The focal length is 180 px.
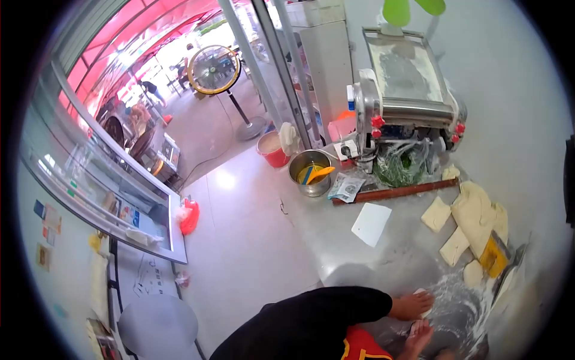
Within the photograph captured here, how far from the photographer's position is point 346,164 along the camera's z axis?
29.26 inches

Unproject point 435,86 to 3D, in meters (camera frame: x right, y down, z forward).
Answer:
(0.445, -0.313, 0.415)

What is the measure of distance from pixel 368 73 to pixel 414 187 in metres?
0.427

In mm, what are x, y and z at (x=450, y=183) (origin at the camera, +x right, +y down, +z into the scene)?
(607, 3, 551)

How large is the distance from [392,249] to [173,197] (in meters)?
2.129

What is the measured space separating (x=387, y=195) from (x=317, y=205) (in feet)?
0.863

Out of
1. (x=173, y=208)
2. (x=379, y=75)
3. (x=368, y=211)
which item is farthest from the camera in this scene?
(x=173, y=208)

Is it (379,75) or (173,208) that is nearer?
(379,75)

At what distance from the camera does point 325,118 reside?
48.47 inches

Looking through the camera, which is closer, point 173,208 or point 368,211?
point 368,211

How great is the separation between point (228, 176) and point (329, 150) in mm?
1485

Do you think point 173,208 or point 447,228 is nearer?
point 447,228

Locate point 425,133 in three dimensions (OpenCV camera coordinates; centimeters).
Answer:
(53.0, -20.7, 61.8)

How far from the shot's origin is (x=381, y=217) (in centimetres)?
59.1

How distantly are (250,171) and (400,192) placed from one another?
155.5 cm

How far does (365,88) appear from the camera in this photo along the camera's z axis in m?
0.434

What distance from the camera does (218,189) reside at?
1.879 m

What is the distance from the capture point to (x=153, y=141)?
69.43 inches

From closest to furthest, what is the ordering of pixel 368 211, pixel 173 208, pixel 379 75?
pixel 379 75 < pixel 368 211 < pixel 173 208

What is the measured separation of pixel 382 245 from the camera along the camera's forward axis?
1.792 ft

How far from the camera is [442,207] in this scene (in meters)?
0.536

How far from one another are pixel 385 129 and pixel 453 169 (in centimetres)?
34.7

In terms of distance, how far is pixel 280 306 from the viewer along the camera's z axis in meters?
0.230
